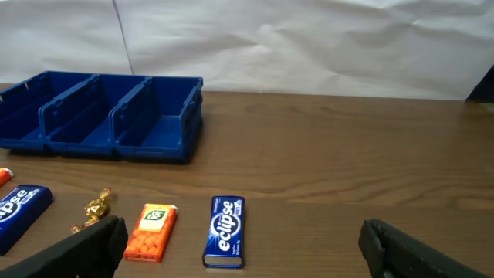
Prompt: Horizontally, is the orange box seen at (150, 229) to the left or right of the gripper in the frame?
Response: left

Prompt: The blue box seen at (224, 241) left of the jaws? Yes or no?
Response: yes

